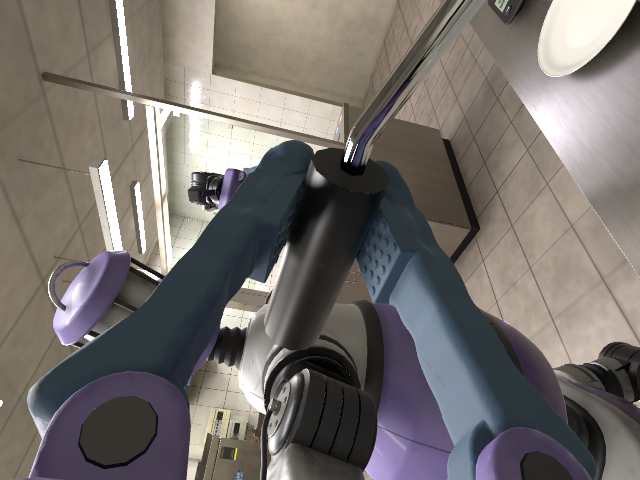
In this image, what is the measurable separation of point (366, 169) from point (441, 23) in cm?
3.9

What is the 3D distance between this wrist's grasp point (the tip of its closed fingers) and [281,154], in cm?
2.4

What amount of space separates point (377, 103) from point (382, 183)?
0.069 feet

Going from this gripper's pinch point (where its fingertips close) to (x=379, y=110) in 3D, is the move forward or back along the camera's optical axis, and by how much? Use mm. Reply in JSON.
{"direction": "back", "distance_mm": 42}

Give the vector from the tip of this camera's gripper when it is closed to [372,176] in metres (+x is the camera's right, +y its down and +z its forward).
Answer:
(0.011, 0.001, -0.029)

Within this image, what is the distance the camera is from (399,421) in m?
0.548

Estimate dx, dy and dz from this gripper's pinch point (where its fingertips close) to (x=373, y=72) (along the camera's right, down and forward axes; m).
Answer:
(0.915, -2.856, 6.663)

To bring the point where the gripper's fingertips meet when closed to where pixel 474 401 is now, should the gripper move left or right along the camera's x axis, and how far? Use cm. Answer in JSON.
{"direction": "right", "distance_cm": 2.7}

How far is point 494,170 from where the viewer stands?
96.55 inches

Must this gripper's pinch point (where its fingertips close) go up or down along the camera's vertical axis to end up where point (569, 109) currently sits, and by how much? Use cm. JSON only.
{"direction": "up", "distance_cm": 18.3}

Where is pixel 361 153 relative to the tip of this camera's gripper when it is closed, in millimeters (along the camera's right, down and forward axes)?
(7, -4, -35)

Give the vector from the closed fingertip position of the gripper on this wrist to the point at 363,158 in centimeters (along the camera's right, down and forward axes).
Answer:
(0.8, -0.3, -3.4)

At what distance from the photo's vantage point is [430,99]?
12.484 feet

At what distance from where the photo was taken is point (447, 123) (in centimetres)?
329.8

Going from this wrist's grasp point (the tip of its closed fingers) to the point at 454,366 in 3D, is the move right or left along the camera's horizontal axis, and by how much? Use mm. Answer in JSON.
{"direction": "right", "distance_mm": 25}

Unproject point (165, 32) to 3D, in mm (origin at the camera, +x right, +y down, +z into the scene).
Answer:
(-1680, -2257, 4310)

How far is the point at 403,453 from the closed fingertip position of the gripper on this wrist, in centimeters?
52.8

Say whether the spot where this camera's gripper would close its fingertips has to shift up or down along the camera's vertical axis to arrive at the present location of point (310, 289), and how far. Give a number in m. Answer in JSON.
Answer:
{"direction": "down", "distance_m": 0.032}

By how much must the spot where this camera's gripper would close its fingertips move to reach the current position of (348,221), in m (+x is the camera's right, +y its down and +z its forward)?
(0.004, 0.013, -0.031)
